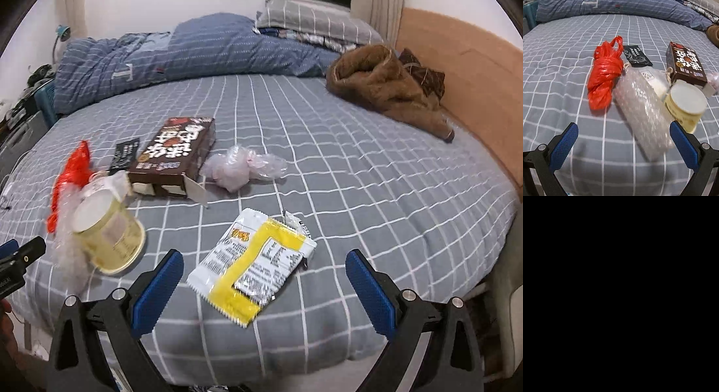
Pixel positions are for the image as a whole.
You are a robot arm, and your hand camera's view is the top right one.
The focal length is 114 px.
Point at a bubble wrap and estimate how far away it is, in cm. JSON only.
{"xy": [641, 111], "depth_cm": 16.0}
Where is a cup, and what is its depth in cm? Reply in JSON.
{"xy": [685, 108], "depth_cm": 13.9}
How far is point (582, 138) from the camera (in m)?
0.164
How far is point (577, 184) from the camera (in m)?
0.123
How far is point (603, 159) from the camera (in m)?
0.148
